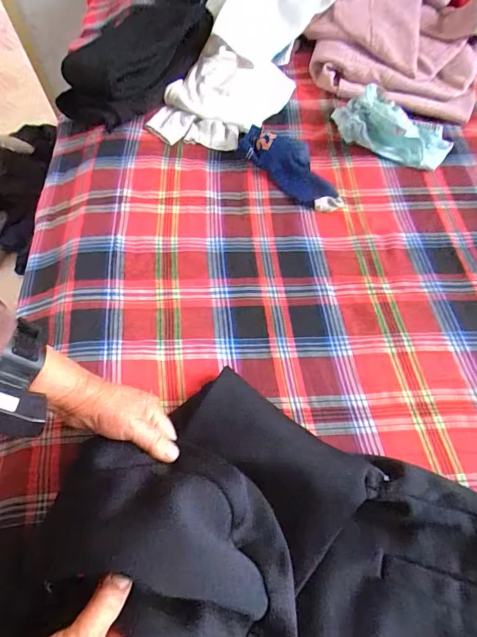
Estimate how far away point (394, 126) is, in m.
0.64
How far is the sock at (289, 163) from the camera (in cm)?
62.9
